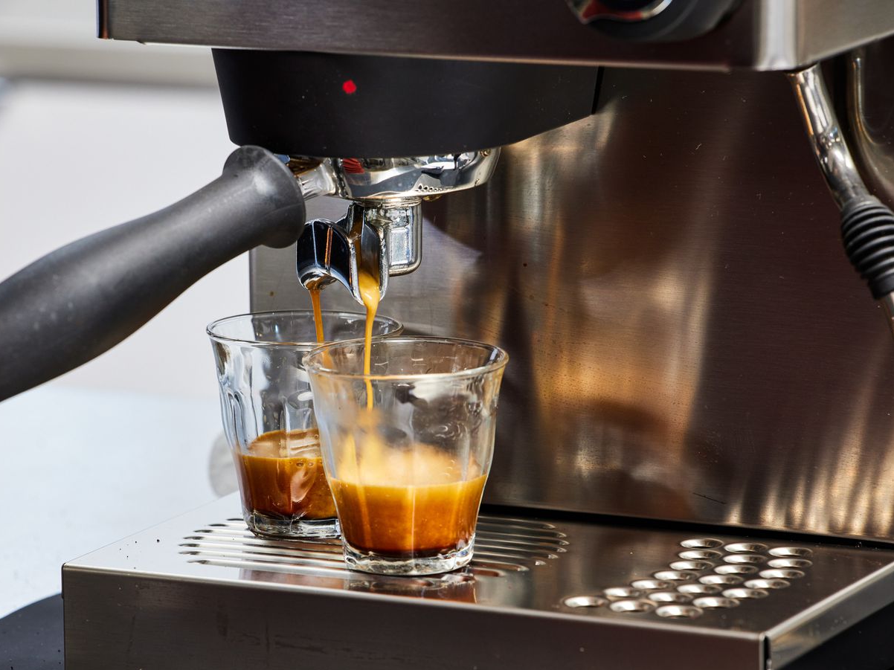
> For this image, determine the depth of the glass rim at column 406, row 376.
About 71.7 centimetres.
> What gripper opening do I need for the clear drinking glass at column 406, row 448?
About 7.4 centimetres.
> For this image, determine the depth of the clear drinking glass at column 406, row 448.
About 72.8 centimetres.
